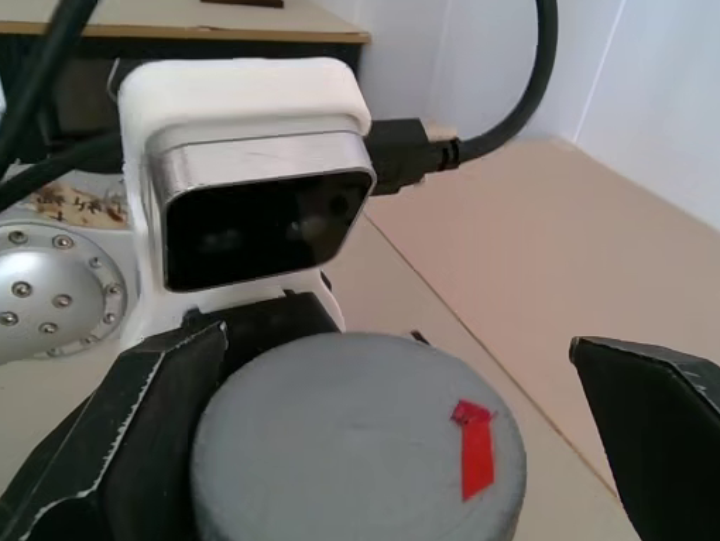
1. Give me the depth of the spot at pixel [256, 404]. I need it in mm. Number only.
84
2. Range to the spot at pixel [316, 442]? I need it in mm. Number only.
83
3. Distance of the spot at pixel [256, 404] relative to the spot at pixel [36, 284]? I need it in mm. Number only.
112
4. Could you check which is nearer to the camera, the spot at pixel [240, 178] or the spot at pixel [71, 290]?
spot at pixel [240, 178]
